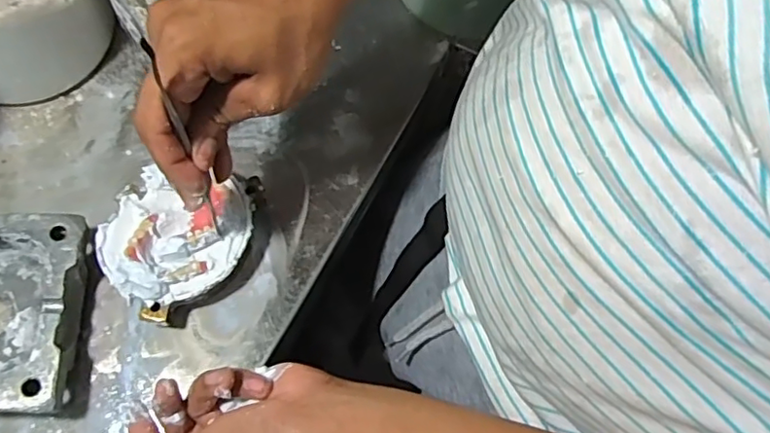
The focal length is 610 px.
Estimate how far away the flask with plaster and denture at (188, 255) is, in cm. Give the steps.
Edges: (94, 238), (252, 238)
Physical size ~ 11.0 cm
Size in the image = 252 - 94 = 158 px
Distance from the camera = focal length * physical size / size in the image = 610 * 11.0 / 158 = 42.5 cm
